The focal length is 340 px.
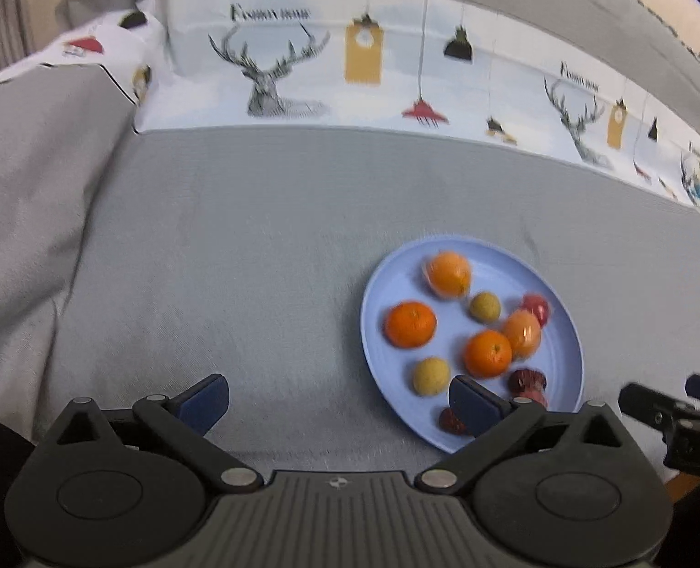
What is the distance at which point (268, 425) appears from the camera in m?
0.206

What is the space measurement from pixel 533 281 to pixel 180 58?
0.595 m

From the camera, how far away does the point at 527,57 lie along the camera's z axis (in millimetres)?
477

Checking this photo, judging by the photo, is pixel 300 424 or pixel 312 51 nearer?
pixel 300 424

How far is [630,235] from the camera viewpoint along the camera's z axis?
1.357 ft

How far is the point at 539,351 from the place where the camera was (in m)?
0.265

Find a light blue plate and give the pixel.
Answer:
[567,309]

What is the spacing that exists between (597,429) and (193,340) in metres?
0.248

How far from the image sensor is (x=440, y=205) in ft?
1.201

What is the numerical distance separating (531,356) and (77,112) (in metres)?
0.504

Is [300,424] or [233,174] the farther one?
[233,174]

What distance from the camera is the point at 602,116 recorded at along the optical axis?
1.786ft

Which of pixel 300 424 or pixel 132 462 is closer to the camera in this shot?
pixel 132 462

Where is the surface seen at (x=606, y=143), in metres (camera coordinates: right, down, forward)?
(0.600, -0.334, 0.578)

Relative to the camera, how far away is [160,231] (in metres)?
0.293

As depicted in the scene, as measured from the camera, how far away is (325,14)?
1.385 ft

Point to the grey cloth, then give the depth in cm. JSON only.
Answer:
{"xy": [237, 264], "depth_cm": 28.2}

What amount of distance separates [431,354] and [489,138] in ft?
1.352

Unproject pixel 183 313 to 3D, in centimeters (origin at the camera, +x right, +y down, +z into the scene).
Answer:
(-13.1, 2.3, 24.5)
